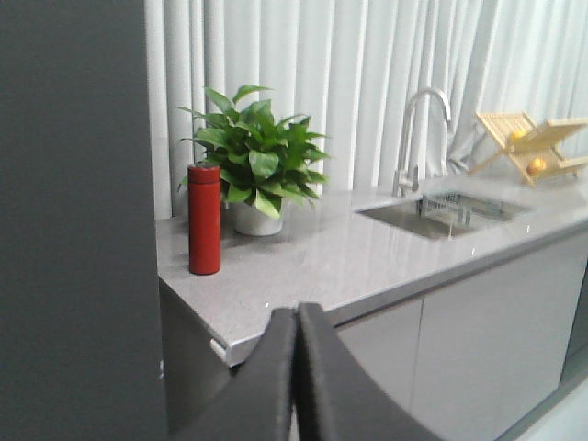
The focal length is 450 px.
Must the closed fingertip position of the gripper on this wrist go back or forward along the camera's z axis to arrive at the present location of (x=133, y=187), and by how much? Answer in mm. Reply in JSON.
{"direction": "forward", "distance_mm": 395}

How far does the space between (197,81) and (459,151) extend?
131.1 centimetres

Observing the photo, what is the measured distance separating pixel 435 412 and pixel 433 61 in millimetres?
1230

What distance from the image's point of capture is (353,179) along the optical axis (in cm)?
170.1

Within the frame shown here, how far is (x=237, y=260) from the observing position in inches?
39.68

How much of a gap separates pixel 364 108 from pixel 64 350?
1317mm

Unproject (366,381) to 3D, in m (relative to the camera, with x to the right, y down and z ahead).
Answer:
(0.012, 0.030, 0.079)

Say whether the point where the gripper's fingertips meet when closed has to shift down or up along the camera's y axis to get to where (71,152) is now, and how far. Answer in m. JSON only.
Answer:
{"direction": "up", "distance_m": 0.092}

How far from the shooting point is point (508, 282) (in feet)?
4.143

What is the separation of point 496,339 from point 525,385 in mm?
383

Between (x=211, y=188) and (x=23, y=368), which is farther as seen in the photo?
(x=211, y=188)

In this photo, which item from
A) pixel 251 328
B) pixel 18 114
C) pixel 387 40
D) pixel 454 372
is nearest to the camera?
pixel 18 114

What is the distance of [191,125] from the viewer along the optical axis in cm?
121.7

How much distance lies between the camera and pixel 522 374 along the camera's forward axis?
150.4 centimetres

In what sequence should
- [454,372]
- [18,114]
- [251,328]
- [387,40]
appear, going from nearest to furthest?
[18,114], [251,328], [454,372], [387,40]

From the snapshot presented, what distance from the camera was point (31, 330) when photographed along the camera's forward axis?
48.8 centimetres

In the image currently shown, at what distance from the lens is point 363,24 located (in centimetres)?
148.0

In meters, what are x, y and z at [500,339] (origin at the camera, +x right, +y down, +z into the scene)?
(0.593, 0.376, 1.326)

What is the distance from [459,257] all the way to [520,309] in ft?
1.607

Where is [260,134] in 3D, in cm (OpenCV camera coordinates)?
(-9.0, -18.5, 109.0)

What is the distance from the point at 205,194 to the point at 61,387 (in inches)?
17.51

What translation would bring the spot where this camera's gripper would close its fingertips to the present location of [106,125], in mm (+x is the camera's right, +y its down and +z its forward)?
(-205, -123, 365)

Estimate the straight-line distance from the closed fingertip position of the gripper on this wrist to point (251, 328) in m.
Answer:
0.641

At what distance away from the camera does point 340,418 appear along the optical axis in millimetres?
67

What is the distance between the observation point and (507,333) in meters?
1.348

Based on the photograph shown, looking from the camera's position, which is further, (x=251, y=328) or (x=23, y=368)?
(x=251, y=328)

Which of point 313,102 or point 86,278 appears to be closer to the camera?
point 86,278
